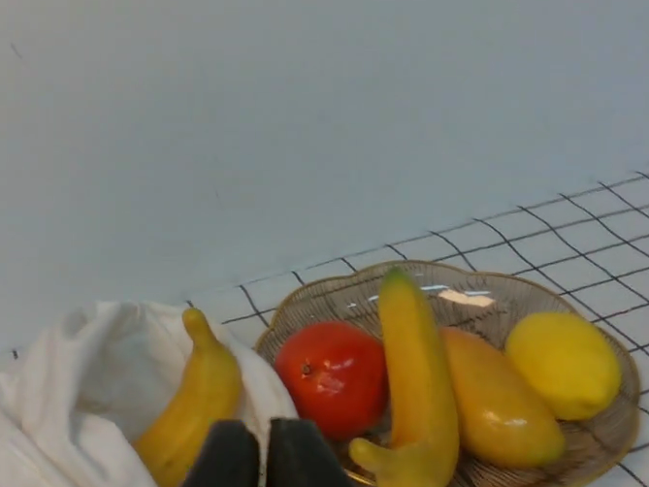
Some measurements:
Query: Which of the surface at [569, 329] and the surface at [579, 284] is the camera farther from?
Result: the surface at [579, 284]
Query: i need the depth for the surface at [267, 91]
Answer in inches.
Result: 25.3 inches
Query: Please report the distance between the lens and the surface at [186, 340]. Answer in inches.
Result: 21.2 inches
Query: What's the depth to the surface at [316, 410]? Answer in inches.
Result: 20.5 inches
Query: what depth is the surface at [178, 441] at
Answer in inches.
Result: 18.9 inches
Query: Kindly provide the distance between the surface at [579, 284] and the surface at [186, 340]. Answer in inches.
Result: 14.2 inches
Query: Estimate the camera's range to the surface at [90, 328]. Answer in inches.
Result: 18.6 inches
